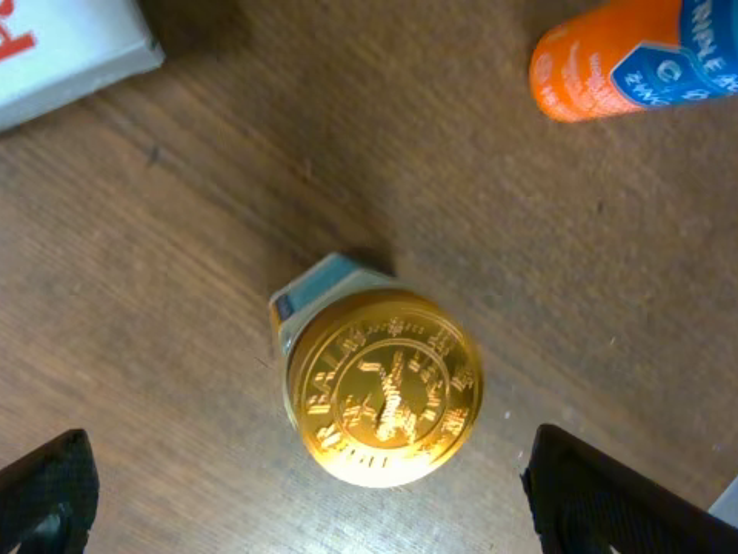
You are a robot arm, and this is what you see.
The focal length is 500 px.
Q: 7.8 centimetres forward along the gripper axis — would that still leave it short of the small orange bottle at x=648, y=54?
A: No.
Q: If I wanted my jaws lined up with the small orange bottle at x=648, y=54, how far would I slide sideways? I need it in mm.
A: 70 millimetres to the right.
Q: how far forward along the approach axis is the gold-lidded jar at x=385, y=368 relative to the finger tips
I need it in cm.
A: About 0.7 centimetres.
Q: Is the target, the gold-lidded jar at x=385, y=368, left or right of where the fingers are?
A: Right.
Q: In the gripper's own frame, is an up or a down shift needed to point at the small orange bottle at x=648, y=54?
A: Up.
